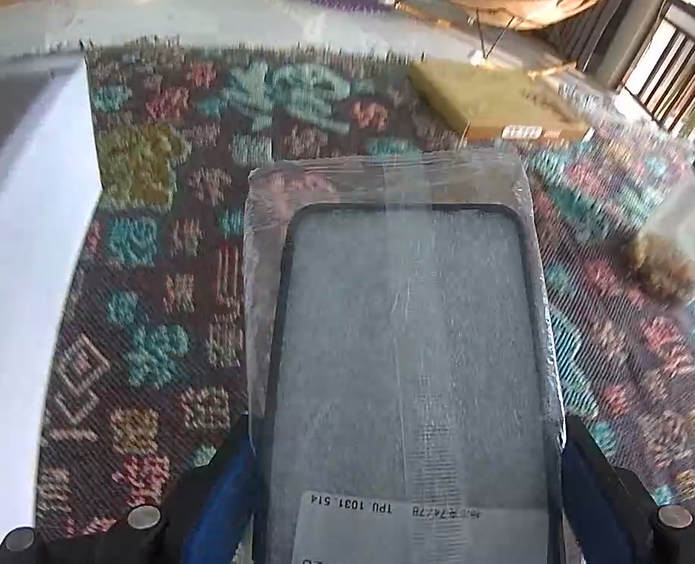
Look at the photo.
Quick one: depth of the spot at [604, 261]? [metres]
0.349 m
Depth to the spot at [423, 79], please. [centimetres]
45.3 cm
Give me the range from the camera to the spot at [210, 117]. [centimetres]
36.6 cm
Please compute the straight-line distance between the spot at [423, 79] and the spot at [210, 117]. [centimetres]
22.3 cm
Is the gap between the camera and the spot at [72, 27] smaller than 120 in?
yes
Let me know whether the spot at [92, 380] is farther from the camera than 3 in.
yes
